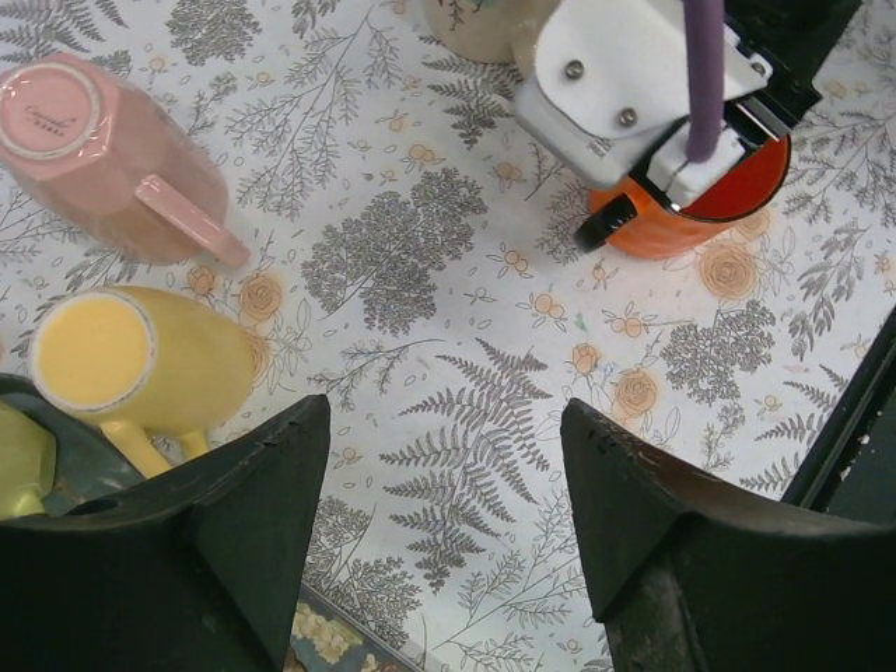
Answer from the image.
How far forward is the orange mug located at x=636, y=220, measured from the fingertips along where the gripper points? Round it.
7 inches
Identify whether the orange mug located at x=636, y=220 is left or right of the gripper in the image.
right
What's the approach distance from the fingertips to the pink mug located at x=88, y=143? Round it.
6 inches
Before grasping the pink mug located at x=88, y=143, should you move the gripper right?
no
